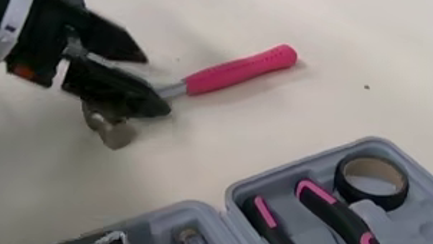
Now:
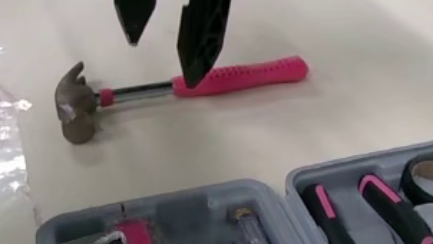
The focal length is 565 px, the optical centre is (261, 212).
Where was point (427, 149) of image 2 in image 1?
[355, 148]
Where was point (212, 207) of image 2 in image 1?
[156, 233]
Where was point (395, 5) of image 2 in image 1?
[306, 9]
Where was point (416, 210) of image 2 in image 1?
[351, 208]
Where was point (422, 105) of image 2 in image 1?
[344, 105]
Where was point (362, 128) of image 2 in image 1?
[290, 134]
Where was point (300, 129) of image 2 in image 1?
[231, 143]
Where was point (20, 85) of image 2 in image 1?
out of view
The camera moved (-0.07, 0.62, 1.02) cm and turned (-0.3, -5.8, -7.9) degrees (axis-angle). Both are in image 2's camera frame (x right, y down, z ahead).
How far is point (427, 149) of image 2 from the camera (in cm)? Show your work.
In image 1: (355, 148)
Lens distortion: small
Without the rotation = (355, 148) rotated by (0.3, 5.8, 7.9) degrees = (423, 161)
Parallax in y = 161 - 149 = 12 px
Pixels from centre = 161 - 212 = -51 px
Depth = (focal length * move down - pixels from centre * move ahead) / parallax = (565 * 0.62 - (-51) * 1.02) / 12 = (350.3 - (-52.02)) / 12 = 402.32 / 12 = 33.5 cm
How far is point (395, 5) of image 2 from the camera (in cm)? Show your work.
In image 1: (306, 9)
Lens distortion: small
Without the rotation = (306, 9) rotated by (0.3, 5.8, 7.9) degrees = (393, 15)
Parallax in y = 15 - 5 = 10 px
Pixels from centre = 15 - 212 = -197 px
Depth = (focal length * move down - pixels from centre * move ahead) / parallax = (565 * 0.62 - (-197) * 1.02) / 10 = (350.3 - (-200.94)) / 10 = 551.24 / 10 = 55.1 cm
